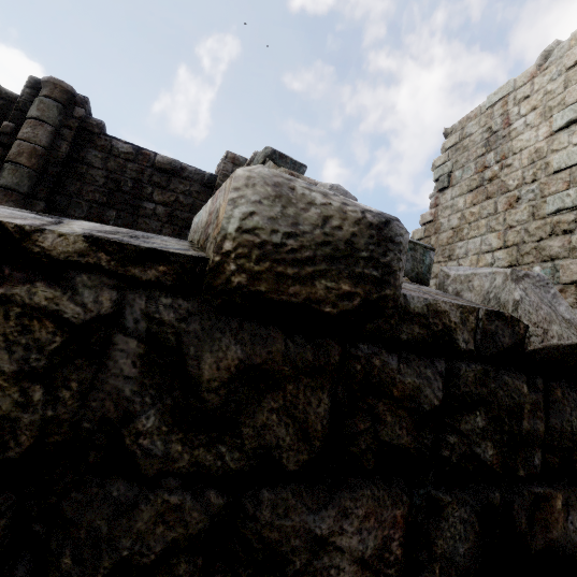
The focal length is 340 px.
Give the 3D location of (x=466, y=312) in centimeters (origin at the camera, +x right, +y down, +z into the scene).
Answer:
(74, 10, 139)

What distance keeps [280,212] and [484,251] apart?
7511mm

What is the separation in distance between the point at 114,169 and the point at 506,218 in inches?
385

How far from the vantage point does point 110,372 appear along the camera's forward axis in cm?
89

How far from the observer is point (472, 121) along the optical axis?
844 centimetres

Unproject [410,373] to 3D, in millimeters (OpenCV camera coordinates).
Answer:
(453, 310, 1262)

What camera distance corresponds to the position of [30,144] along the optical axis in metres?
8.27

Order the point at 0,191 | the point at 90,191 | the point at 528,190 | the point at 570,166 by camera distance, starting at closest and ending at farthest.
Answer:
the point at 570,166 → the point at 528,190 → the point at 0,191 → the point at 90,191

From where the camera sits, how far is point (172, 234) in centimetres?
996

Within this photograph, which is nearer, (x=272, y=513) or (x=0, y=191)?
(x=272, y=513)

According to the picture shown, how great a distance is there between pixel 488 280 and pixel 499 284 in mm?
62

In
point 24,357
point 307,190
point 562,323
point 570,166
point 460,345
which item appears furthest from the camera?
point 570,166

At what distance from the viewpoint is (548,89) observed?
6381mm

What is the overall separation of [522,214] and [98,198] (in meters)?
10.1

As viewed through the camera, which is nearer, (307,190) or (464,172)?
(307,190)

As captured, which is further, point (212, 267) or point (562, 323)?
point (562, 323)

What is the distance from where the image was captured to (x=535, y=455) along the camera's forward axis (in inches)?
60.0

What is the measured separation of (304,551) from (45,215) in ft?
4.26

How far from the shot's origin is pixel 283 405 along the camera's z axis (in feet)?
3.49

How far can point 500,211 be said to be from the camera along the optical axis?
22.8ft

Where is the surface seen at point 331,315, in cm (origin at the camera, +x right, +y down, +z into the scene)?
(13, 8, 105)

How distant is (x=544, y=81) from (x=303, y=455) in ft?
29.2

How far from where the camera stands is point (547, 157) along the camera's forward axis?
6111mm
